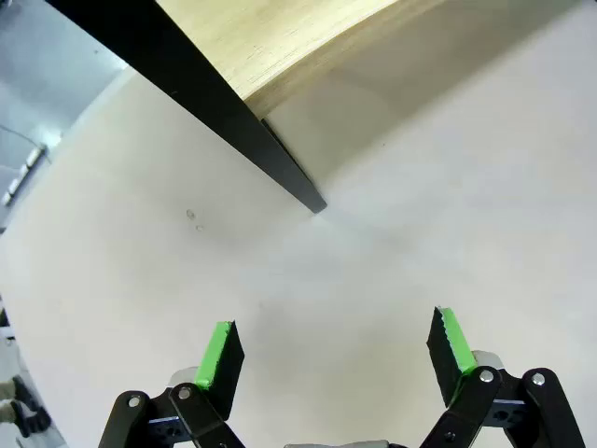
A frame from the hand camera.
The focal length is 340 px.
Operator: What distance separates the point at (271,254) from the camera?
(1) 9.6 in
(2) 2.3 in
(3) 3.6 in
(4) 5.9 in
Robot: 1
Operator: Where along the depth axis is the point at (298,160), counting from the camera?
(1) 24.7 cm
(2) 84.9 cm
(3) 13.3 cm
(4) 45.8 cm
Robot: 1
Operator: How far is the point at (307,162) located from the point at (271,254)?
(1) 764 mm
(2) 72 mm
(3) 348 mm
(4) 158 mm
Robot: 2
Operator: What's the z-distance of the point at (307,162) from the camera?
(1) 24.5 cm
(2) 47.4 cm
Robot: 1
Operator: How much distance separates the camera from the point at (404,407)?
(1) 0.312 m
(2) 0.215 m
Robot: 2
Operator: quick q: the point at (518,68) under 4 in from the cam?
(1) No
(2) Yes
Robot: 1
